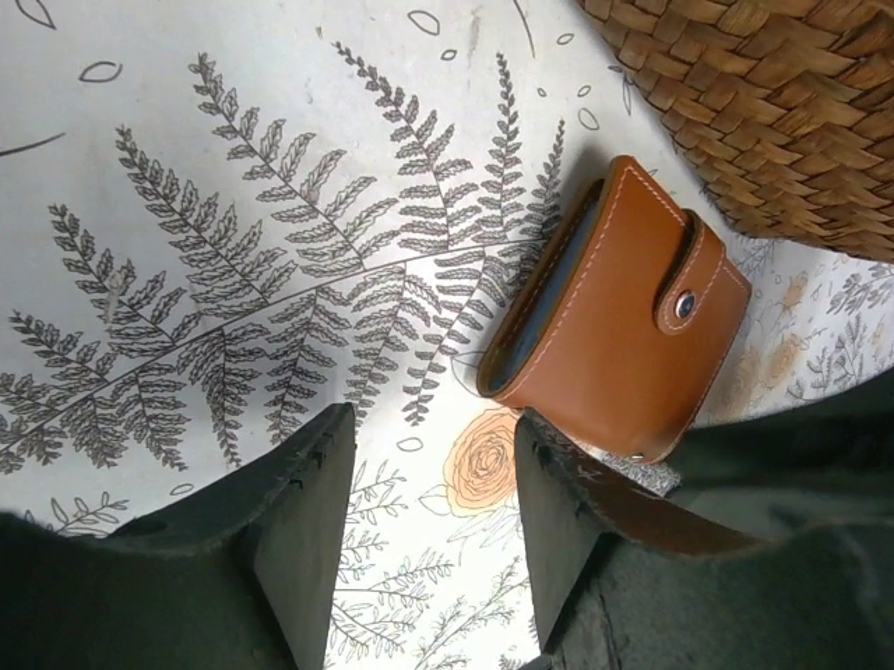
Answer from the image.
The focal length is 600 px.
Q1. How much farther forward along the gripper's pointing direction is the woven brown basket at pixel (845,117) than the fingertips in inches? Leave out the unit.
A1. 1.8

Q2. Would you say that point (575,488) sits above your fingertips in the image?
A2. no

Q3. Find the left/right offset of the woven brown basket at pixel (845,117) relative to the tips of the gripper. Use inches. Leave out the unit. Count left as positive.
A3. -3.8

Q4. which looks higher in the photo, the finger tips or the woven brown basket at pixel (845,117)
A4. the woven brown basket at pixel (845,117)

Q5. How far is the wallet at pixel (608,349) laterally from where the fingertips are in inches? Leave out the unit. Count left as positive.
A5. -2.1

